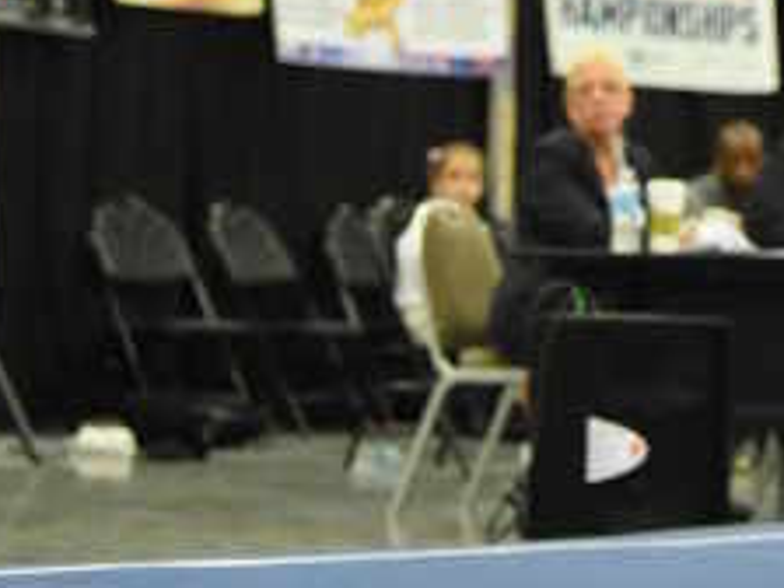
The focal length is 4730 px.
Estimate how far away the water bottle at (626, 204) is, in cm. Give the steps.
Edge pixels: (624, 164), (630, 253)
Real span: about 22.3 cm
Apparent span = sqrt((630 - 624)^2 + (253 - 164)^2) = 89 px
Depth = focal length * real span / apparent span = 4730 * 22.3 / 89 = 1185.2 cm
